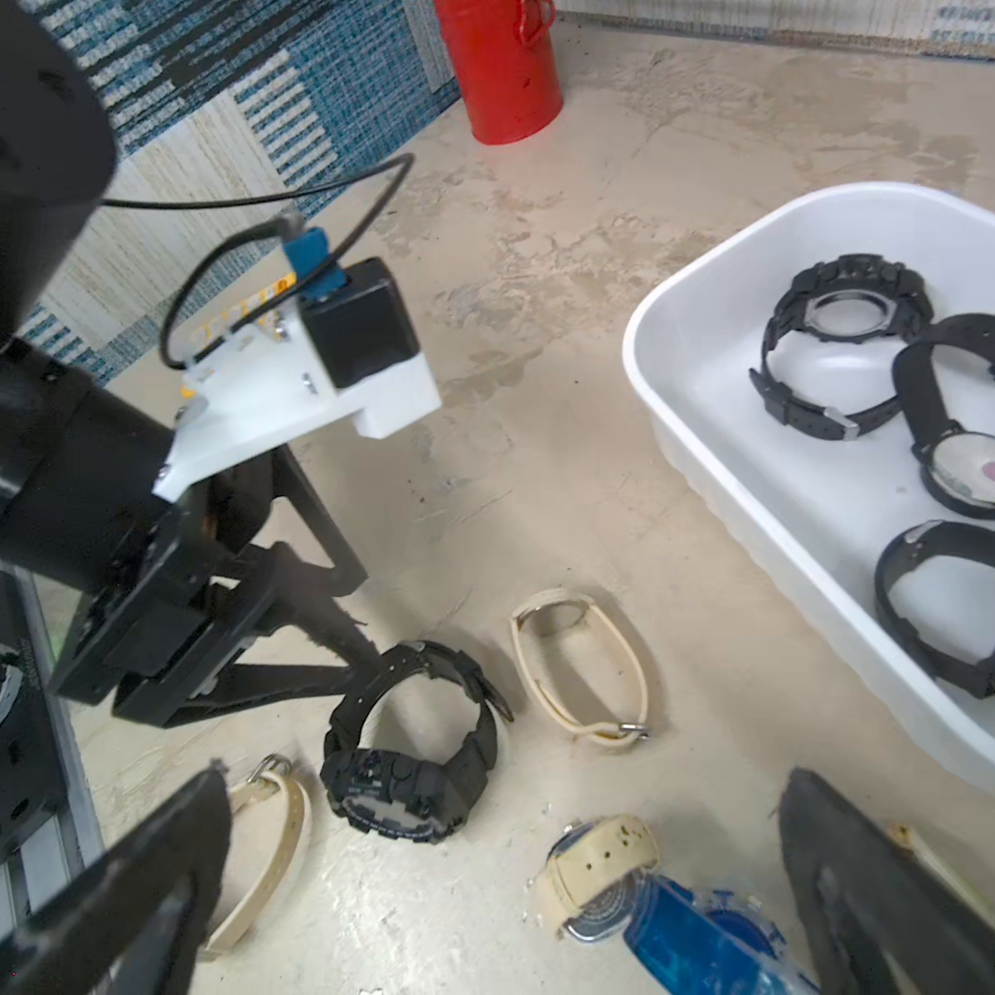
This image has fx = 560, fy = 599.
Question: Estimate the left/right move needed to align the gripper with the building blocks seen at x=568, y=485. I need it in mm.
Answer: I can't find the building blocks in this picture.

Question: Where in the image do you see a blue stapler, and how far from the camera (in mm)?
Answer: There isn't a blue stapler in this view.

Question: Is the blue watch seen at x=684, y=929 left or right of the gripper, and by how much? I need it in mm.
Answer: Centering the tool tip on the blue watch seen at x=684, y=929 calls for a sideways translation of 47 mm to the right.

